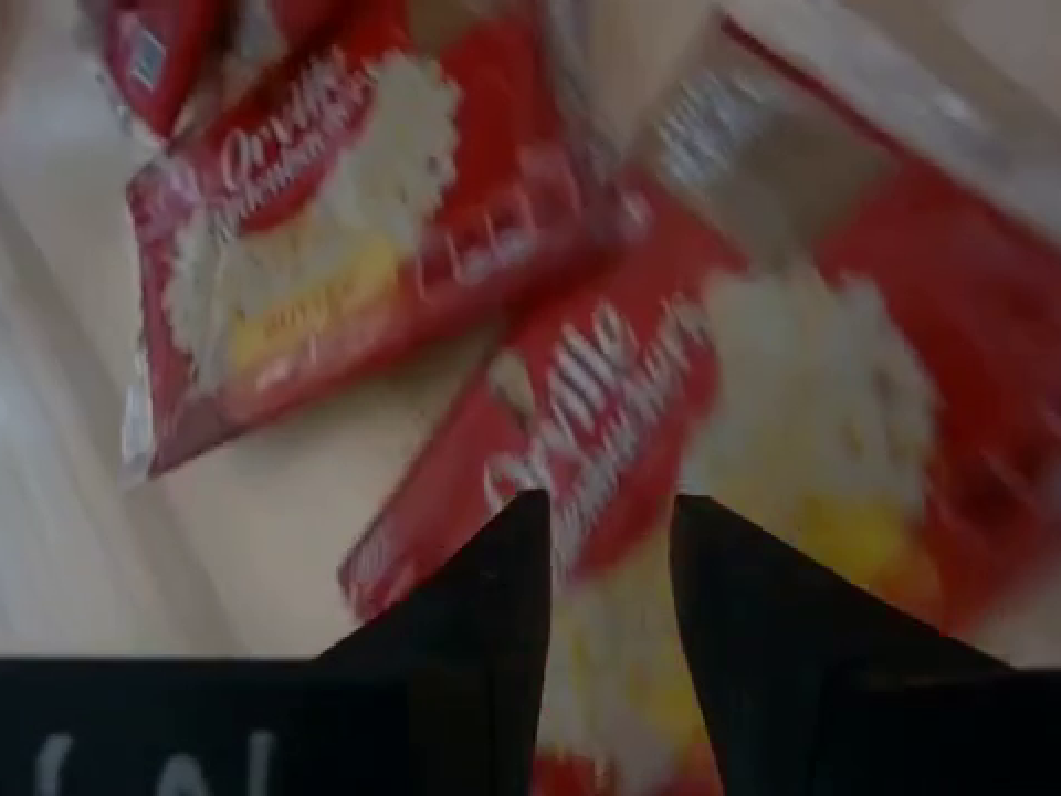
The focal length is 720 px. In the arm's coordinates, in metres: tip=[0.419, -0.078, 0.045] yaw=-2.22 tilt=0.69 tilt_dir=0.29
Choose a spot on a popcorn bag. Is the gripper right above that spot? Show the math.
Popcorn bag: at (843, 361)
Spot straight below the gripper: (733, 502)
Gap right in the picture ≈ 0.026 m
Gap up in the picture ≈ 0.026 m
Picture right, in the arm's axes = (cos(yaw), sin(yaw)) = (cos(-2.22), sin(-2.22)) = (-0.605, -0.797)
Picture up, in the arm's axes = (-sin(yaw), cos(yaw)) = (0.797, -0.605)
Move = gap right × picture right + gap up × picture up = 0.026 × (-0.605, -0.797) + 0.026 × (0.797, -0.605) = (0.005, -0.036) m
New position = tip + move = (0.419, -0.078) + (0.005, -0.036) = (0.424, -0.114) m
Distance to move = √(0.005² + (-0.036)²) = 0.036 m
Lined up (within 0.02 m)? 0.036 ≥ 0.02, so no
